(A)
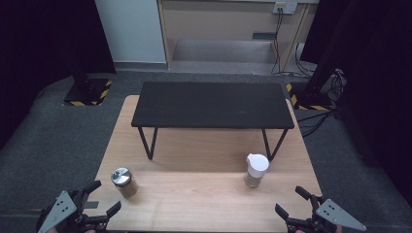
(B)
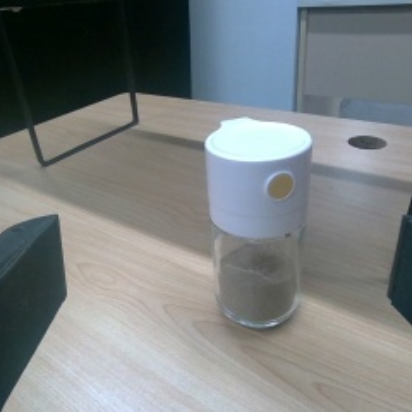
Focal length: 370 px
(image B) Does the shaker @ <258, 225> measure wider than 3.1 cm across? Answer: yes
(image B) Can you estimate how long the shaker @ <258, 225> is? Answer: 14.6 cm
